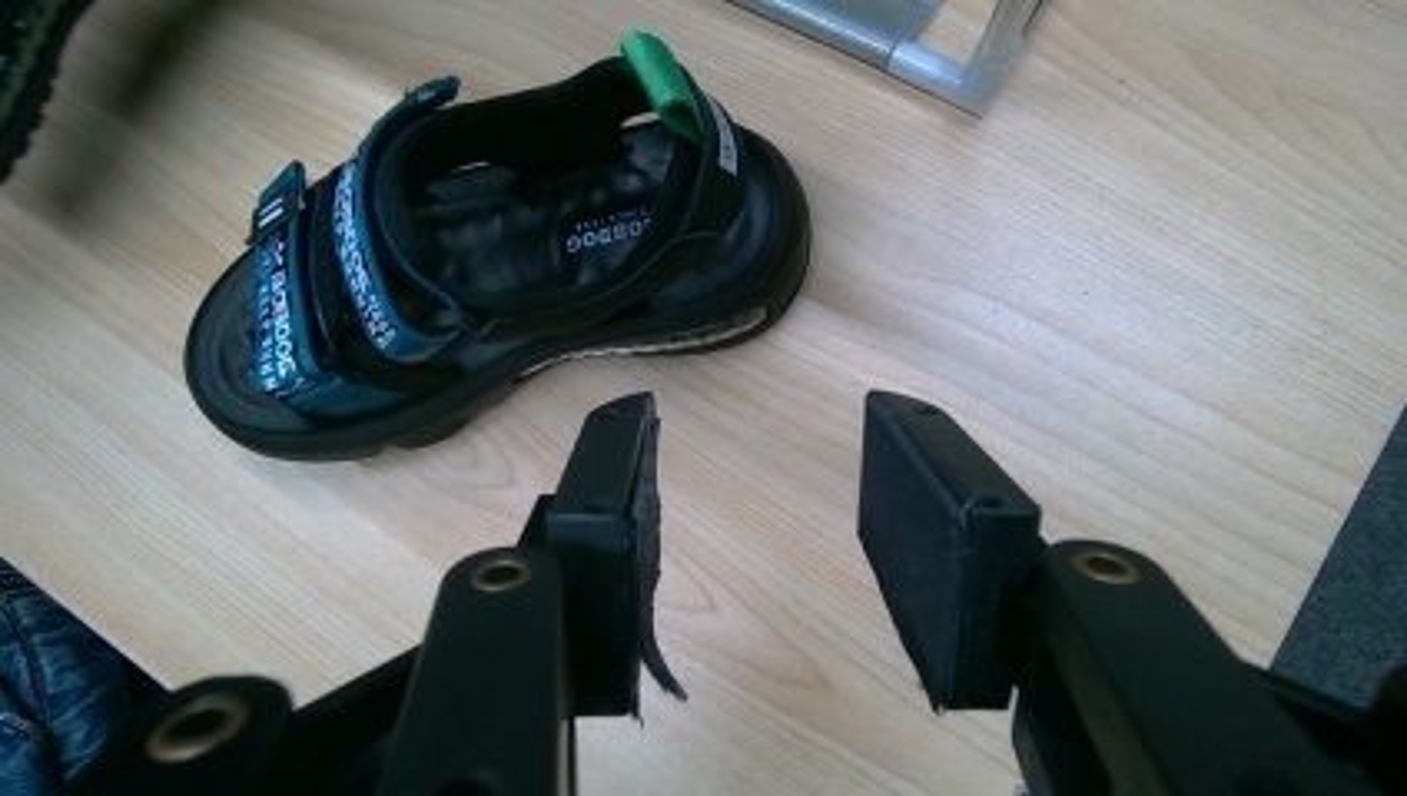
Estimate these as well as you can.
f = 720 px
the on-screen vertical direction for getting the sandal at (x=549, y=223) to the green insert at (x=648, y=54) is up
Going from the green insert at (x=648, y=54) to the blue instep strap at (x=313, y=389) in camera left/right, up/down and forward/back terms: 9.0 cm left, 6.6 cm down and 4.3 cm forward.
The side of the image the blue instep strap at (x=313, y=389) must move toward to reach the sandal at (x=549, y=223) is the right.
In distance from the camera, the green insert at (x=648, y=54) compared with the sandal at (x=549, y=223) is closer.
